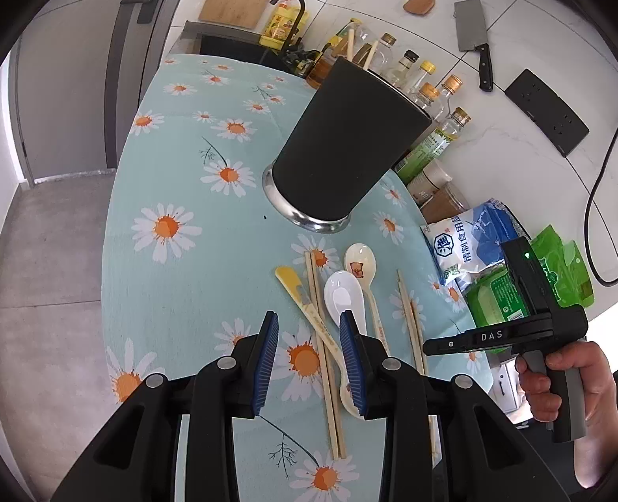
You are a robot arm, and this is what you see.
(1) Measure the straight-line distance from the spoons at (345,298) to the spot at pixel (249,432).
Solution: About 13.6 cm
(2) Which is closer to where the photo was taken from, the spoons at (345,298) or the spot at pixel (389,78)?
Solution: The spoons at (345,298)
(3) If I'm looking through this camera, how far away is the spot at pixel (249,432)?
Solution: About 13.0 cm
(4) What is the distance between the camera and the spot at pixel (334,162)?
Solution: About 20.6 cm
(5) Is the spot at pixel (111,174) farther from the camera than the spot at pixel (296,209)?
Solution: Yes
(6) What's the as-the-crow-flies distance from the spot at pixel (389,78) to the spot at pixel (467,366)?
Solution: About 59.0 cm
